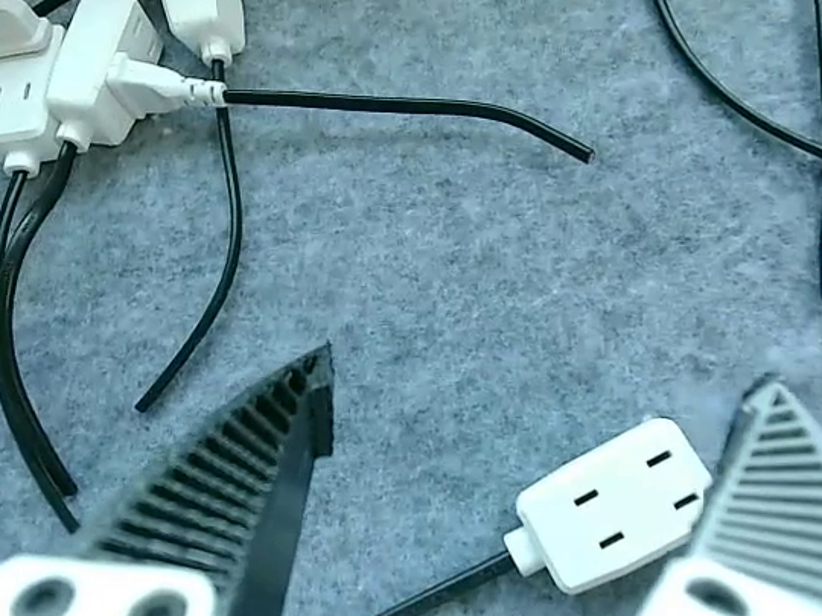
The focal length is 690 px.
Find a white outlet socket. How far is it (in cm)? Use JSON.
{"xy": [617, 504], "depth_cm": 18.0}
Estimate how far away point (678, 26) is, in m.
0.237
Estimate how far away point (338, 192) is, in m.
0.238
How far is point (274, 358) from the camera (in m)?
0.223
